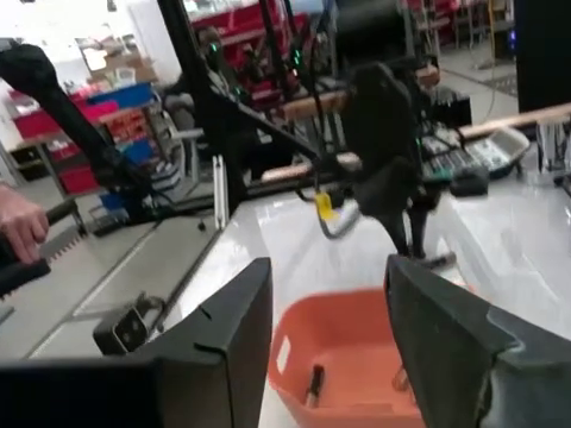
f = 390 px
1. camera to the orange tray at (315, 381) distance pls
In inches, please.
12.1 inches
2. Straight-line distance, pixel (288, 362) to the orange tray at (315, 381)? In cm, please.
2.8 centimetres
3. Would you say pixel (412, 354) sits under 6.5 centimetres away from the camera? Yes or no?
no
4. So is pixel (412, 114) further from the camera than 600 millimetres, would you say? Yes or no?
no
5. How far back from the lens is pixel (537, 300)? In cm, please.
33.2 centimetres
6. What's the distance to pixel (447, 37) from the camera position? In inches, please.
194.2 inches
